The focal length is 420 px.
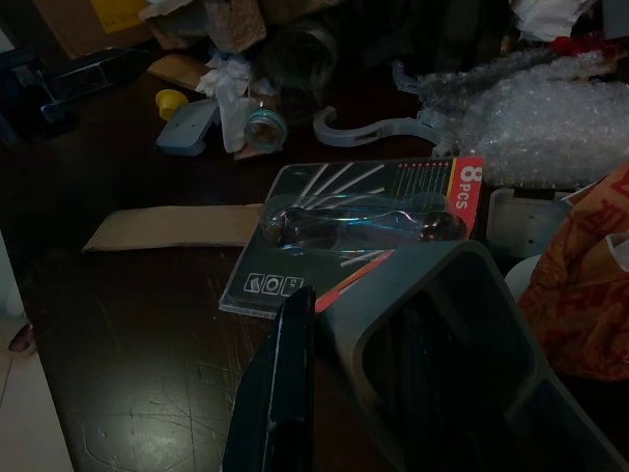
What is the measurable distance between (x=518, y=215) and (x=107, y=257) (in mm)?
260

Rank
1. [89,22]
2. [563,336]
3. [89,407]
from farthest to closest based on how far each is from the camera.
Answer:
[89,22]
[89,407]
[563,336]

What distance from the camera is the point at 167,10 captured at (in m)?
0.386

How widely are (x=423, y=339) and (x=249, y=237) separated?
19.9 centimetres

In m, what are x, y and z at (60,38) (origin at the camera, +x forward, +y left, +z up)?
(0.511, 0.311, 0.241)

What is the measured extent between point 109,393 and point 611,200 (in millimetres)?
231

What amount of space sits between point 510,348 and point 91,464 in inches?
7.52

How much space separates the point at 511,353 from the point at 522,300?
5.0cm

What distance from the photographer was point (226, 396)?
0.649ft

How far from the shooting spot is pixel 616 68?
23.5 cm

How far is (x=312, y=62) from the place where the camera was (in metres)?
0.362

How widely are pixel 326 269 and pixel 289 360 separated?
14.3cm

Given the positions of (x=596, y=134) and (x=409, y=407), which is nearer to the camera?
(x=409, y=407)

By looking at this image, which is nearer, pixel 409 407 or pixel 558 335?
pixel 409 407

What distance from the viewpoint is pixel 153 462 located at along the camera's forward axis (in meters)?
0.186

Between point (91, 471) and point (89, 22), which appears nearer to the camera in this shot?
point (91, 471)

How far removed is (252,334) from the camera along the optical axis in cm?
21.7

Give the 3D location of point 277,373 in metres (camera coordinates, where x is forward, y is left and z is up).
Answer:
(0.073, 0.006, -0.024)

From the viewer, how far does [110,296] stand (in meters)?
0.258

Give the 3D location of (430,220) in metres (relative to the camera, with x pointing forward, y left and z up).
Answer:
(0.212, -0.059, 0.008)

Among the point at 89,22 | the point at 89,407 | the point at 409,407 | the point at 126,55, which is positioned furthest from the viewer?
the point at 89,22

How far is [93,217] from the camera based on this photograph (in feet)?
1.057

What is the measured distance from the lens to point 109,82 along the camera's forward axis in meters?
0.296
